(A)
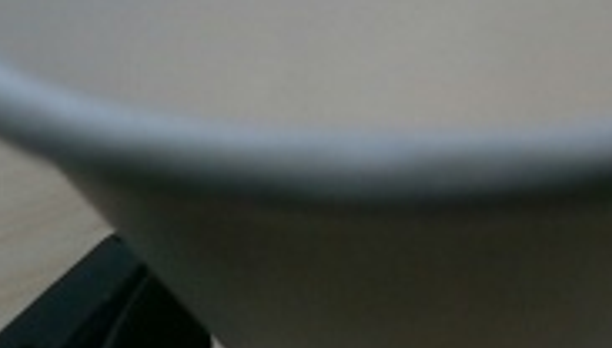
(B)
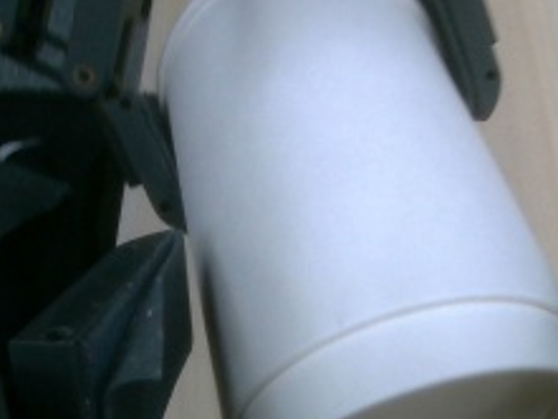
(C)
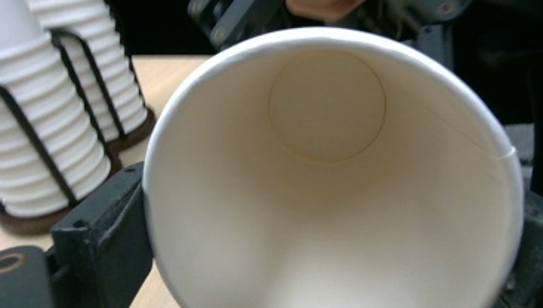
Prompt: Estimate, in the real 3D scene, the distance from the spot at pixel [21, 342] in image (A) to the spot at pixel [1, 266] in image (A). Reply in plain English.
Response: My estimate is 13.1 centimetres.

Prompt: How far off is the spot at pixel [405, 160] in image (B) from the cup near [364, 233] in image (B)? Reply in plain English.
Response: That's roughly 1.8 centimetres.

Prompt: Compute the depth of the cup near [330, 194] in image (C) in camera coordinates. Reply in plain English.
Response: It's 11.8 centimetres away.

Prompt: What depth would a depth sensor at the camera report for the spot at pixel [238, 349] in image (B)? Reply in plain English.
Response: About 9.2 centimetres from the camera.

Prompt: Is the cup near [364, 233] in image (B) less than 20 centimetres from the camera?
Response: Yep.

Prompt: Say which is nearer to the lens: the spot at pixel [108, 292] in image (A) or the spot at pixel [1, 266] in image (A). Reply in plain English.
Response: the spot at pixel [108, 292] in image (A)

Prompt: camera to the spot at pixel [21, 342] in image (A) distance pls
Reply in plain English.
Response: The camera is 7.1 centimetres from the spot at pixel [21, 342] in image (A).

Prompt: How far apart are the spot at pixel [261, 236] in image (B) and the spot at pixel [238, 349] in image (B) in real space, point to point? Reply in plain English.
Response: About 2.0 centimetres.

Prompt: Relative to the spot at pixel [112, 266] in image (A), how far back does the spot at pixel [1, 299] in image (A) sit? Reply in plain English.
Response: Depth difference is 9.9 centimetres.

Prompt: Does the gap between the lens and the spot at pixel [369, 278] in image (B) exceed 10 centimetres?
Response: Nope.

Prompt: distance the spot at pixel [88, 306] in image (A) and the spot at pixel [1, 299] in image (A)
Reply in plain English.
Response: Approximately 11.9 centimetres.

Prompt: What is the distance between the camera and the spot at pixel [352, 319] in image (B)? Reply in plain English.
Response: Close to 8.1 centimetres.

